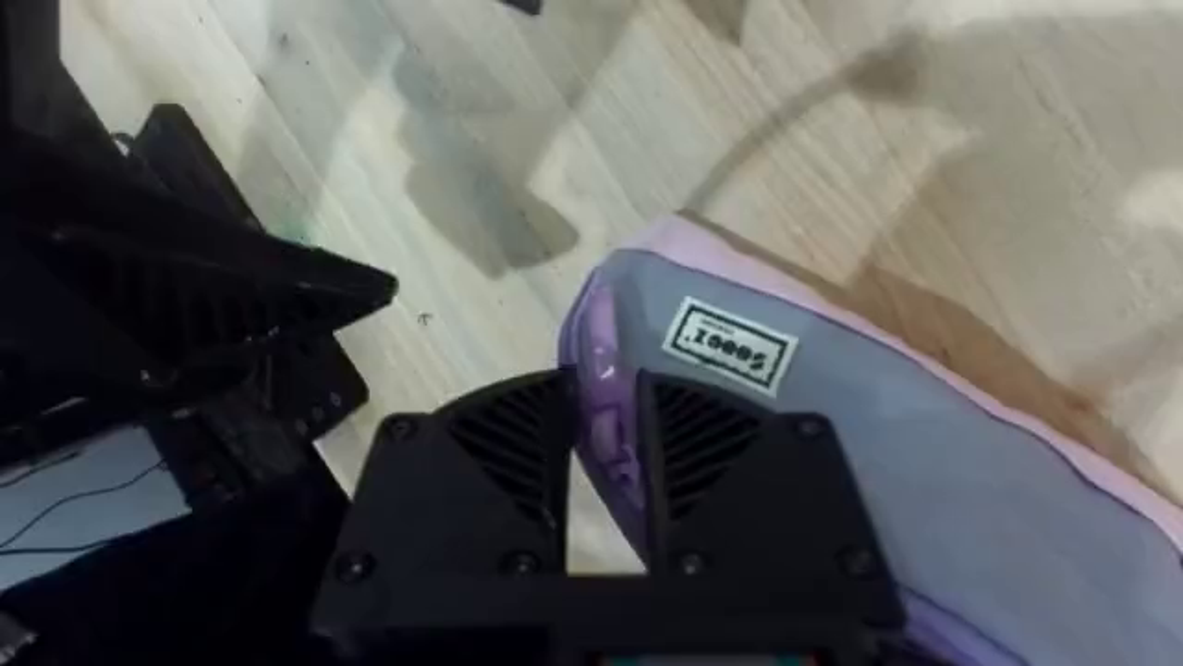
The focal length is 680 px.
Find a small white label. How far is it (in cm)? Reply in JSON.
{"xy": [716, 341], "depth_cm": 22.5}
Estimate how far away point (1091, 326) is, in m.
0.22
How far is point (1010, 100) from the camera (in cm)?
20.9
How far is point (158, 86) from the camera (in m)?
0.38
